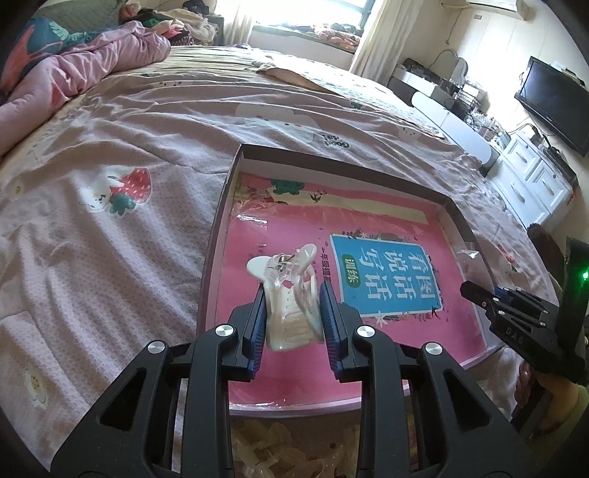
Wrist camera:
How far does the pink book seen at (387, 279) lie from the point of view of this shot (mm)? About 191 millimeters.
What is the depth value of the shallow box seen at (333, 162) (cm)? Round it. About 24 centimeters.
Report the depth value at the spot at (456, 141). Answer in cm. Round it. About 128 centimeters.
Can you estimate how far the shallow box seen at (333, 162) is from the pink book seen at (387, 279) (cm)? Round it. About 14 centimeters.
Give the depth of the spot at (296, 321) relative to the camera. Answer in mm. About 107 millimeters.
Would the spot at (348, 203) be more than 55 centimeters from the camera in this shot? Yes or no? No.
